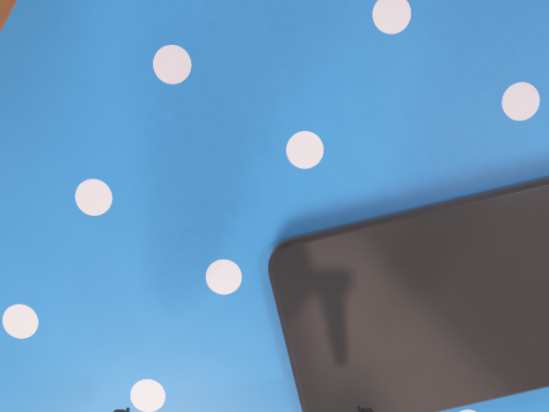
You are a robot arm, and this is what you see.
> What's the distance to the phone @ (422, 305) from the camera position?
17.1 cm
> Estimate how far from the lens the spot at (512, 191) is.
16.6 cm
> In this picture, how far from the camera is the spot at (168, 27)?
16.6 cm
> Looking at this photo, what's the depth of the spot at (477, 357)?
17.3 cm
